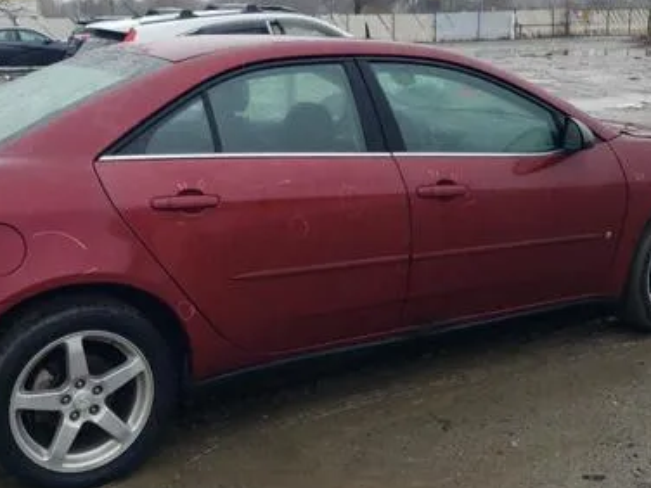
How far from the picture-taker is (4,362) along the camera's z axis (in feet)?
9.25

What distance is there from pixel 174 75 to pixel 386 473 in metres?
1.67

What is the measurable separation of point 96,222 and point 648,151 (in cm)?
281

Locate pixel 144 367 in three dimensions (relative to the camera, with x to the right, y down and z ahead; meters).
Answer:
(-0.65, 0.44, 3.12)

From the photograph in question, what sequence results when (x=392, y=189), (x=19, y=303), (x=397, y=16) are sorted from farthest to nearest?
(x=397, y=16), (x=392, y=189), (x=19, y=303)

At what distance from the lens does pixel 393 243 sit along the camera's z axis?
141 inches

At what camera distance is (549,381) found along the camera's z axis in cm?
411

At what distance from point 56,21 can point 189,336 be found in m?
56.9

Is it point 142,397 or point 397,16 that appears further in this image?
point 397,16

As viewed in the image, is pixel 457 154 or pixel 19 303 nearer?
pixel 19 303

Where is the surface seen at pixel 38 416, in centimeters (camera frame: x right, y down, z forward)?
(-102, 61, 309)

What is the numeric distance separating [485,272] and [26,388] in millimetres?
1996

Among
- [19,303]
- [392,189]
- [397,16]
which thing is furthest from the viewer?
[397,16]

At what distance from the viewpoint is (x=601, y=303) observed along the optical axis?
4517mm

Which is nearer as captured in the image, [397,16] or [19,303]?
[19,303]

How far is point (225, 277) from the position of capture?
3.21m

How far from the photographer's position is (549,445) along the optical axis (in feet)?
11.6

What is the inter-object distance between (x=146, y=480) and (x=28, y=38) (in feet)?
77.2

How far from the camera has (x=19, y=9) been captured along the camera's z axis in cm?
7615

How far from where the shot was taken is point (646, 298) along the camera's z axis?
457 centimetres

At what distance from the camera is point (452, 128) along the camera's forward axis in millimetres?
3884

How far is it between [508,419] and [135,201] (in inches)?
71.0

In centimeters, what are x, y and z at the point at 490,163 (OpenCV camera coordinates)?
(71, -35, 390)
